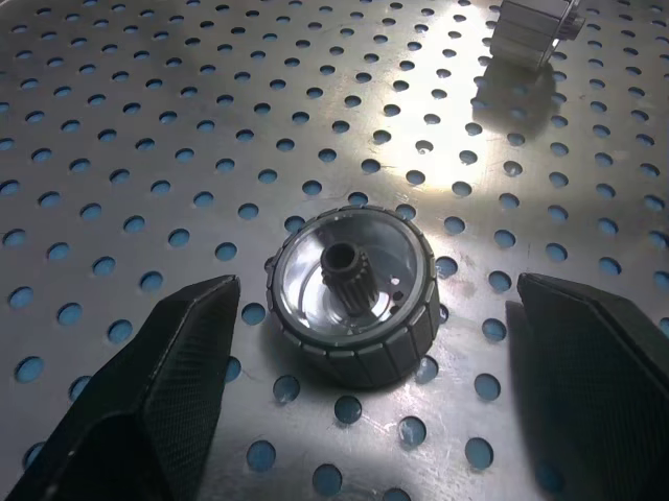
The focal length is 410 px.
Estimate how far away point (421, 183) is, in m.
0.13
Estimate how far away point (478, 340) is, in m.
0.10
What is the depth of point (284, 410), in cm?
9.3
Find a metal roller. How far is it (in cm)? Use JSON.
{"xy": [353, 293], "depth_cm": 8.1}
